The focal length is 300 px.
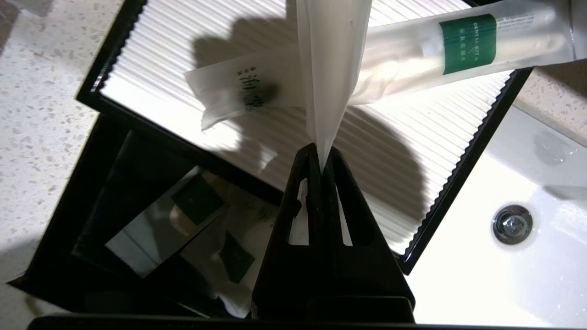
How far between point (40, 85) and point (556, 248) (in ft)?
2.089

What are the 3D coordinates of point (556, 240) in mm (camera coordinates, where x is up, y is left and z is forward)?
(-105, -385, 433)

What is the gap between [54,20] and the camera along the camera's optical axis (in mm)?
216

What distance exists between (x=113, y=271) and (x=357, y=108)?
0.712 feet

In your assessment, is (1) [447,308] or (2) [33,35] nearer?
(2) [33,35]

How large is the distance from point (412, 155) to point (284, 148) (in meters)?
0.080

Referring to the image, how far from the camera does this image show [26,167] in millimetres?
226

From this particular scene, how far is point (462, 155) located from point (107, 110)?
21.2cm

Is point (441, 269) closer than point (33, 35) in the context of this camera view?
No

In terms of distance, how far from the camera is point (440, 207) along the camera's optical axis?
7.28 inches

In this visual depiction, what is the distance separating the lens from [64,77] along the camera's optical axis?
0.220m

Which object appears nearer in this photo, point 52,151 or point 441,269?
point 52,151

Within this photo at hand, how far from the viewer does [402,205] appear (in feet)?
0.609

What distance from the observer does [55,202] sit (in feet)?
0.755

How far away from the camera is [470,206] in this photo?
0.421 m

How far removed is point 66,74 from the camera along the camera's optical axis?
0.723ft

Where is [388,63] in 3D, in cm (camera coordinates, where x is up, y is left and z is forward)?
(6.1, -5.5, 17.3)
